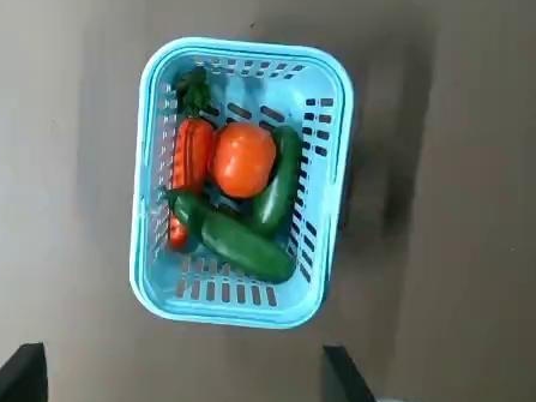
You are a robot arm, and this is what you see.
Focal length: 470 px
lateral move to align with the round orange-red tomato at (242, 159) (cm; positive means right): 4.1
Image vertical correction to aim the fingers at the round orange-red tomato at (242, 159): up
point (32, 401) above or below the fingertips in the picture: below
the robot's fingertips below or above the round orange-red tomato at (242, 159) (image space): below
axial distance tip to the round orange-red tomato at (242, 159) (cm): 37.2
